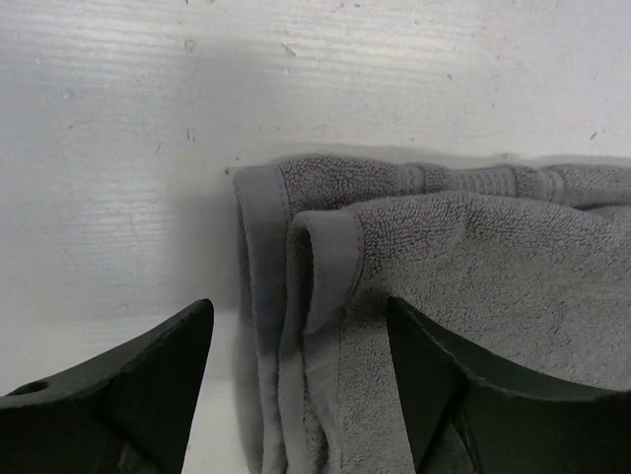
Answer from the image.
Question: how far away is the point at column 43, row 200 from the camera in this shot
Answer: Looks like 14 centimetres.

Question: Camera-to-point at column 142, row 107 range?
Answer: About 13 centimetres from the camera.

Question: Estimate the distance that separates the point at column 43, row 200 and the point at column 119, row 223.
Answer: Estimated: 3 centimetres.

